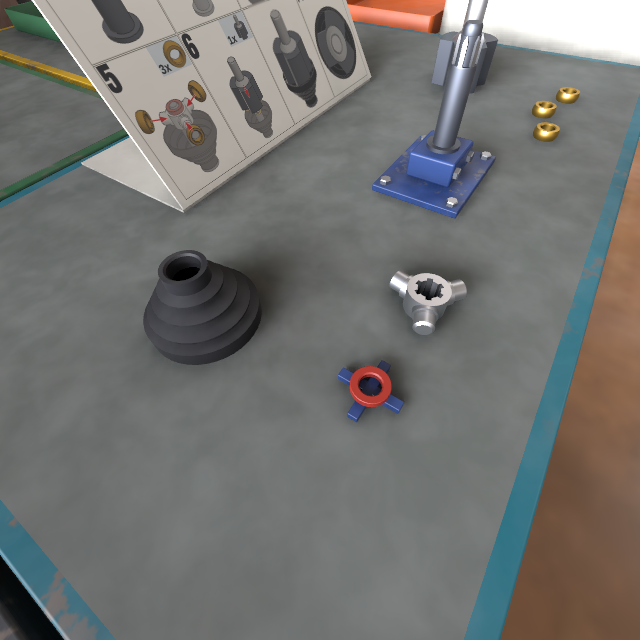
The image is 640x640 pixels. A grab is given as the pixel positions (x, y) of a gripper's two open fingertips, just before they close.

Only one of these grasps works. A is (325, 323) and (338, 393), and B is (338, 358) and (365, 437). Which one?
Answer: B

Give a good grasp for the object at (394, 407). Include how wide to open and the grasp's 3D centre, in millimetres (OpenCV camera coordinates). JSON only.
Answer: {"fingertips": [[321, 379], [420, 403]], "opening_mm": 72, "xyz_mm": [36, 51, 250]}

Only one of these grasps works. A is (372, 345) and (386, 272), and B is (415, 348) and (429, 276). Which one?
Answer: B

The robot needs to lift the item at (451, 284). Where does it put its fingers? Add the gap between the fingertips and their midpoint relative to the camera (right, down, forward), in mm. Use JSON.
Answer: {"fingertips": [[381, 280], [449, 328]], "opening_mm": 72, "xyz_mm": [79, -14, 293]}

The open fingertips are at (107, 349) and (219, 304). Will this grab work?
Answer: No

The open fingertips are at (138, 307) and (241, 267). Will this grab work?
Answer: Yes

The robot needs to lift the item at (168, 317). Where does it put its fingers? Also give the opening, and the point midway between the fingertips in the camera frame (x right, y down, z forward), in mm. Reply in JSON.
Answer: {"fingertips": [[140, 306], [241, 268]], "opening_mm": 83, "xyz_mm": [-102, -27, 278]}

